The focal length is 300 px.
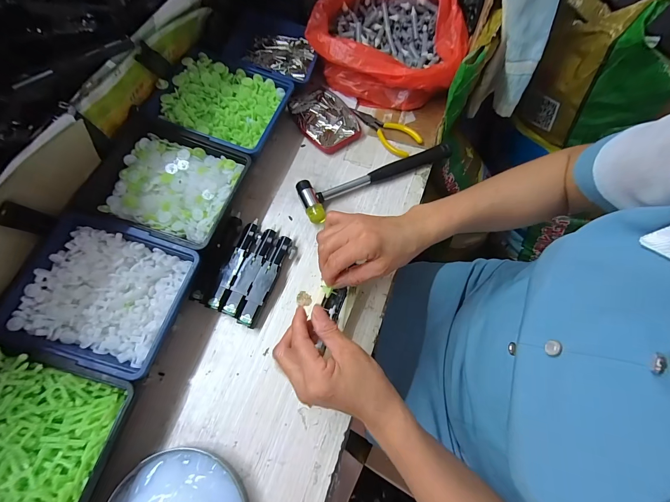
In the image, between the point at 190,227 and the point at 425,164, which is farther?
the point at 425,164

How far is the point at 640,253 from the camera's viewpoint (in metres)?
0.195

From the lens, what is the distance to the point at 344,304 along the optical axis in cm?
35.0

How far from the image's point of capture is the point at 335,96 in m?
0.493

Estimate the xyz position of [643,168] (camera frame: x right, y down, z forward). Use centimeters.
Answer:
(23.8, -6.4, 23.2)

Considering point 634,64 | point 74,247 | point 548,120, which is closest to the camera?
point 74,247

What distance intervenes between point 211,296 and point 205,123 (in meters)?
0.241

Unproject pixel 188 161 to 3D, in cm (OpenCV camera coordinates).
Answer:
(-19.4, -11.8, 39.7)

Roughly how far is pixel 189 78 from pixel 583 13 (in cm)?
64.6

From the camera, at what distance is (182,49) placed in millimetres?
424

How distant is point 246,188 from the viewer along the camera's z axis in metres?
0.437

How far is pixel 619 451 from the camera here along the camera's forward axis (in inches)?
6.67

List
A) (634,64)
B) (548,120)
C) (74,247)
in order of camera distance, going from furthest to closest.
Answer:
(548,120) > (634,64) > (74,247)

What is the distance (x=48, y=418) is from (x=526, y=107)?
0.811m

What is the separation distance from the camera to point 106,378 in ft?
0.971

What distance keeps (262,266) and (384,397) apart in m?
0.211

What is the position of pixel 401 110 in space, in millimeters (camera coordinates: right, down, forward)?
(107, -225, 479)

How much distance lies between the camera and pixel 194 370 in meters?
0.352

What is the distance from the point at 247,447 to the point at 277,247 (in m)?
0.227

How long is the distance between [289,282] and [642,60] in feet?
1.752

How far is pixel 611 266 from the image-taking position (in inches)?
8.29

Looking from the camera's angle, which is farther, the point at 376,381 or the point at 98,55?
the point at 98,55
